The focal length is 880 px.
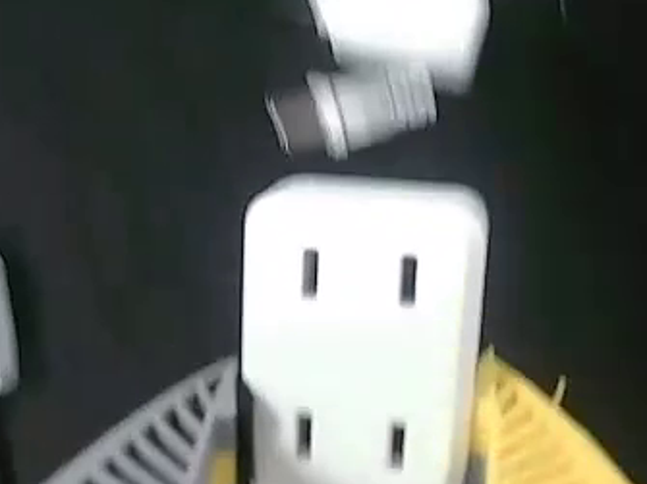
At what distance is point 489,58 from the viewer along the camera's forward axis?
11.28 inches

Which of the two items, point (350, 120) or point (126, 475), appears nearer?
point (126, 475)

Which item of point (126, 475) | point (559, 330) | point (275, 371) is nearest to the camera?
point (126, 475)

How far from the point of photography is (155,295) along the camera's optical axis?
11.37 inches

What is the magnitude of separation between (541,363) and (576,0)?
0.386 feet

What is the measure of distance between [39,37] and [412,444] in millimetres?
232

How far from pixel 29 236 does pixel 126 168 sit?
0.040 meters

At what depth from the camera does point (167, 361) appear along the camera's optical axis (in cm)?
28.6

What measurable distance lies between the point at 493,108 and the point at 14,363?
0.585 ft

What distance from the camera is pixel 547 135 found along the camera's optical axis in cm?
28.2

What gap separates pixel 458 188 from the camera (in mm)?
283

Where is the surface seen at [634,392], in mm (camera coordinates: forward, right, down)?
(272, 96, 46)

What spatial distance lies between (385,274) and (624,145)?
185 mm

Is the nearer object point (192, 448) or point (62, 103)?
point (192, 448)

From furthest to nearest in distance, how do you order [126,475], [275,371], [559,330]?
[559,330]
[275,371]
[126,475]

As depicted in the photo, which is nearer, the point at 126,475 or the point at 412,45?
the point at 126,475

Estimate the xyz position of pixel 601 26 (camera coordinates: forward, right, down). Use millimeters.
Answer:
(285, 90, -70)

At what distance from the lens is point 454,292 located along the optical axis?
0.119 meters

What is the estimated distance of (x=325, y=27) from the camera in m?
0.292

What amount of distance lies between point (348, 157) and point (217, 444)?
7.13 inches

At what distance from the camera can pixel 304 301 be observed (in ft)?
0.402

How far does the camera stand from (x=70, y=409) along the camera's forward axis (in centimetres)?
28.9

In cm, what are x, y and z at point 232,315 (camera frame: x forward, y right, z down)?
(28.5, -3.0, 2.4)
